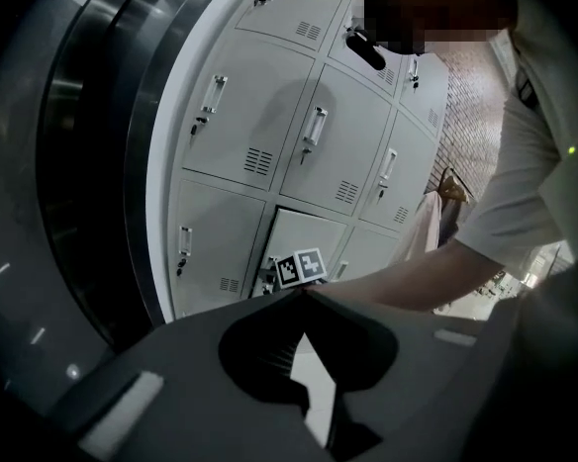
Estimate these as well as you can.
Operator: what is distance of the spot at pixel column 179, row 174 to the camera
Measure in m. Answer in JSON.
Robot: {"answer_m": 0.363}
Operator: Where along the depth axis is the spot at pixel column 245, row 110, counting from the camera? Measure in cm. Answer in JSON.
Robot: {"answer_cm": 33.4}
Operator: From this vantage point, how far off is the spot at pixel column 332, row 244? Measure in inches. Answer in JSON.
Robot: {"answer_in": 21.3}
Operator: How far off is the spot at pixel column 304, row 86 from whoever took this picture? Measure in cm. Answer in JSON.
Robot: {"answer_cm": 31.5}
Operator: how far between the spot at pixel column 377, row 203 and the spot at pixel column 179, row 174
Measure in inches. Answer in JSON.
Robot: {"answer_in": 26.3}
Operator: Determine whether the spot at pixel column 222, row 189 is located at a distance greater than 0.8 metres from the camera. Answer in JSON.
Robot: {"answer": false}
